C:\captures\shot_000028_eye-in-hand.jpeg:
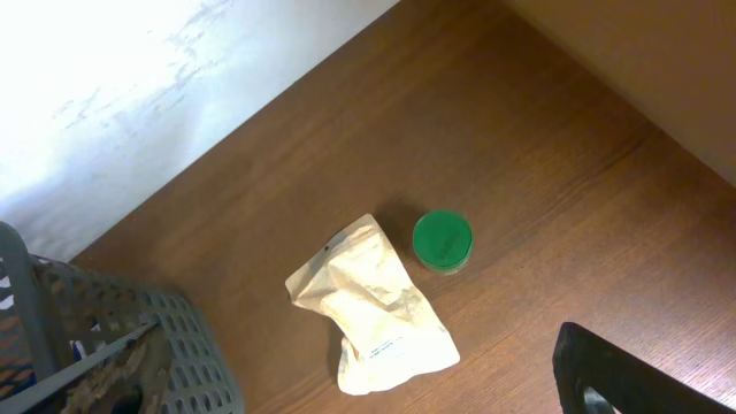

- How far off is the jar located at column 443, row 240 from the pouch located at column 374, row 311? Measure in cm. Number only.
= 12.1
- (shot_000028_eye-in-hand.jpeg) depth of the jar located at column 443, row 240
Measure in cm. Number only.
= 41.4
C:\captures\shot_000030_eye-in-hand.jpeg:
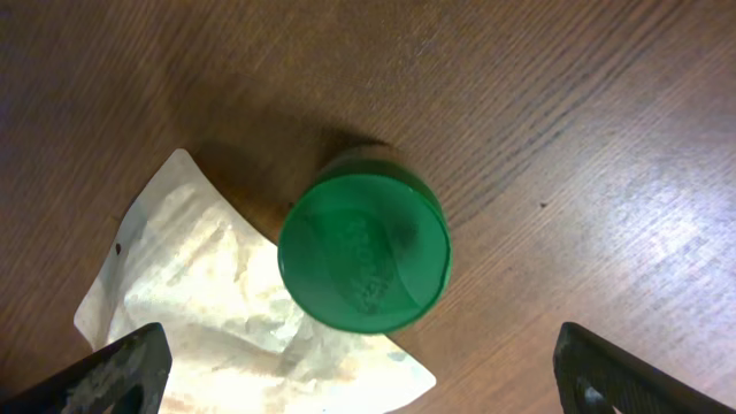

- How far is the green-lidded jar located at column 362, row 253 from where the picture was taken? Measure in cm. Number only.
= 13.9
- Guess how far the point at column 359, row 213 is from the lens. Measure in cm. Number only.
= 13.4
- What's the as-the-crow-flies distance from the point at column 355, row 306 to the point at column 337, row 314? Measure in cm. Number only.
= 0.8
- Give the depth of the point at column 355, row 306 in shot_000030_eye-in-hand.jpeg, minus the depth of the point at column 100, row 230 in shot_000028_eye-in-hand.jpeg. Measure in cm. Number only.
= -47.7
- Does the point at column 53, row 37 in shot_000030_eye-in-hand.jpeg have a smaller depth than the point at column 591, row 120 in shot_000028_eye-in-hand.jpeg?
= Yes
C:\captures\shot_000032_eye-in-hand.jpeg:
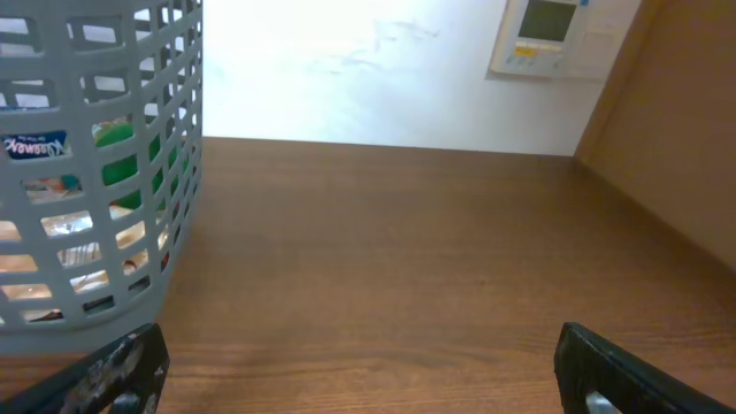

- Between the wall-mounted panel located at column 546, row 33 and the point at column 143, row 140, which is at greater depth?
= wall-mounted panel located at column 546, row 33
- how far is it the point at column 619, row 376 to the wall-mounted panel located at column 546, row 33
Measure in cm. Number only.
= 63.5
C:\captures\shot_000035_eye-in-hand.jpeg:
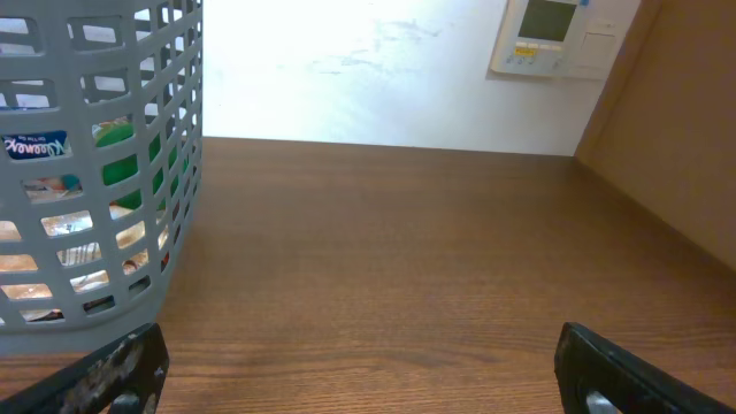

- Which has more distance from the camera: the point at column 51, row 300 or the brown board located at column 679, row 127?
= brown board located at column 679, row 127
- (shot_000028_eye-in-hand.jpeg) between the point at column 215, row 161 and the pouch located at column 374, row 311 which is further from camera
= point at column 215, row 161
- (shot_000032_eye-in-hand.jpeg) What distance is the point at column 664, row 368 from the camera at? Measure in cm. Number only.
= 31.3
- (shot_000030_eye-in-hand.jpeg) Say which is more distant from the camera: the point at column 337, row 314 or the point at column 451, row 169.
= point at column 451, row 169
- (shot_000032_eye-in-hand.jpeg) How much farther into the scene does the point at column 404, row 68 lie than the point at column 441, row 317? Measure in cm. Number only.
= 24.7
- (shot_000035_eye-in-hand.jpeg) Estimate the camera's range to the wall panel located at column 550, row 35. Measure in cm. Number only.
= 57.8
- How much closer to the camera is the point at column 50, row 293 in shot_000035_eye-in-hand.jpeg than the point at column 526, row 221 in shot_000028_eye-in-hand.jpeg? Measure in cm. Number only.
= 26.0
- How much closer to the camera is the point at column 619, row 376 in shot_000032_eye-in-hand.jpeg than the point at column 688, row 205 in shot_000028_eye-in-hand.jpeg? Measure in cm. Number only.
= 37.2
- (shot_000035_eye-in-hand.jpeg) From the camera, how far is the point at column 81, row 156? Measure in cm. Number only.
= 17.6
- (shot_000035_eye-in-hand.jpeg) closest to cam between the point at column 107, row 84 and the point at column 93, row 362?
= point at column 93, row 362
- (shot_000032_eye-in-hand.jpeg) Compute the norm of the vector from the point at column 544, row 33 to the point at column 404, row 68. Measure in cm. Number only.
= 22.6
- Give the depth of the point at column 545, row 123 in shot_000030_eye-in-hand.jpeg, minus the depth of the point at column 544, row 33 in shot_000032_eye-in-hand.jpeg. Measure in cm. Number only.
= -37.5
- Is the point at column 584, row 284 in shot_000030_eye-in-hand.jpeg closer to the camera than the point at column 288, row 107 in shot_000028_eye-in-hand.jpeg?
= Yes
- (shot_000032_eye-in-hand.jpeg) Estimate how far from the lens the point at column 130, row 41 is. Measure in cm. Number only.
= 18.0
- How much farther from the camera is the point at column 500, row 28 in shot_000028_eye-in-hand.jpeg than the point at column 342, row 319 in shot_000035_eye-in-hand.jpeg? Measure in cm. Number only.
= 24.9
